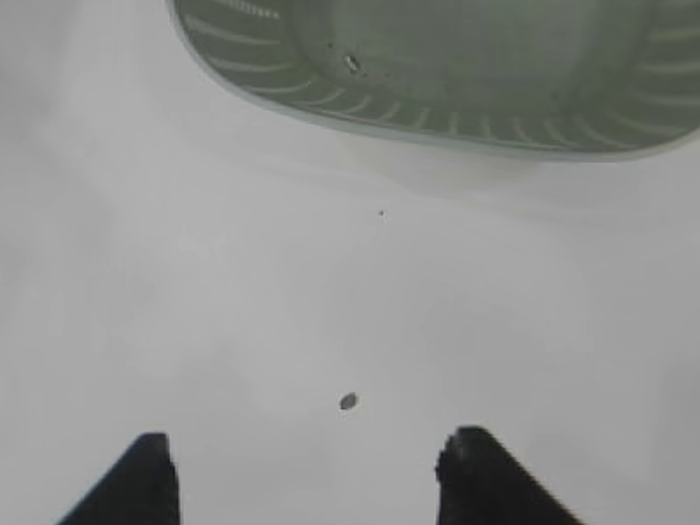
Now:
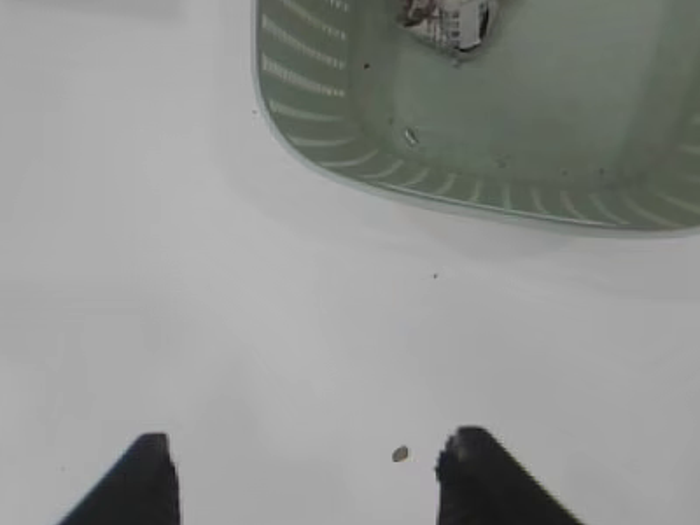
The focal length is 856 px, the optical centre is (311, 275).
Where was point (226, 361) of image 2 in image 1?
[164, 309]
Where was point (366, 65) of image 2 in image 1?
out of view
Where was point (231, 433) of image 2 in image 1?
[173, 384]
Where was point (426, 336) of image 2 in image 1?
[374, 276]
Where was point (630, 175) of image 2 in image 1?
[585, 98]
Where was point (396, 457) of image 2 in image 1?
[345, 404]
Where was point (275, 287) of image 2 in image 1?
[214, 229]
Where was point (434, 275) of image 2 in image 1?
[382, 211]
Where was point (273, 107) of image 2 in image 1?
[191, 25]
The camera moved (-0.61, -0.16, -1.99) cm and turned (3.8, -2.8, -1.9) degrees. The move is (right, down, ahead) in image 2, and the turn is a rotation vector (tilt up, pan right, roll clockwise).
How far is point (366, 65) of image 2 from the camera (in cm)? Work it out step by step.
In image 1: out of view, so can't triangulate
Estimated depth: about 32.7 cm
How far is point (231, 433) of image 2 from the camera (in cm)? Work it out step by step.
In image 1: (173, 384)
Lens distortion: small
With the camera's turn undone = (173, 384) rotated by (-3.8, 2.8, 1.9) degrees = (210, 437)
Disparity in x = 210 - 231 = -21 px
Pixels from centre = 210 - 311 = -101 px
Depth = (focal length * move right - pixels from centre * move ahead) / disparity = (856 * (-0.61) - (-101) * (-1.99)) / (-21) = (-522.16 - 200.99) / (-21) = -723.15 / (-21) = 34.4 cm
